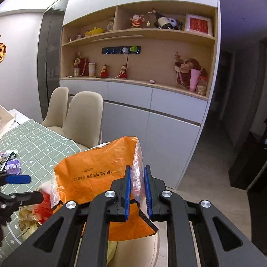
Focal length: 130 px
Distance of the orange plastic wrapper @ (95, 174) from the lens in mm? Roughly is fine. Digits only. 149
Distance of the spot at (146, 106) from the lens in mm? Roughly is fine. Digits only. 1005
Distance of the white cabinet @ (144, 122) from the lens in mm? Roughly is fine. Digits only. 1065
Distance of the spot at (123, 244) from the lens in mm? Roughly is fine. Digits only. 172
Distance of the spot at (100, 74) from the lens in mm? Roughly is fine. Digits only. 1319
Distance of the spot at (122, 70) from the lens in mm? Roughly is fine. Digits only. 1201
